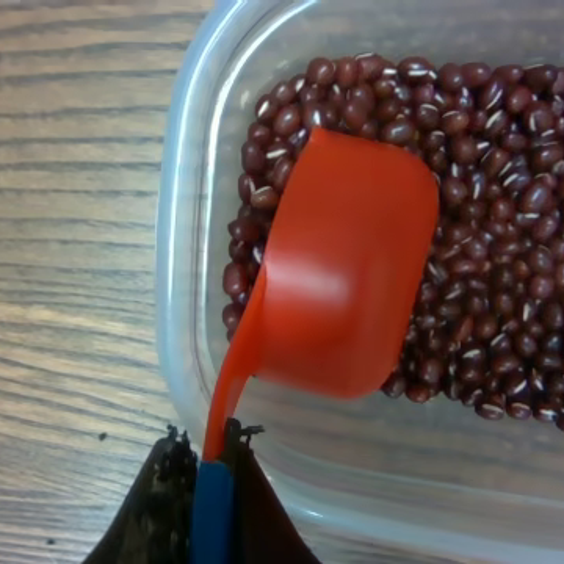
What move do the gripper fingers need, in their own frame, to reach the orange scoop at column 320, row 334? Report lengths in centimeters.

right by 2.4 cm, up by 1.0 cm, forward by 3.1 cm

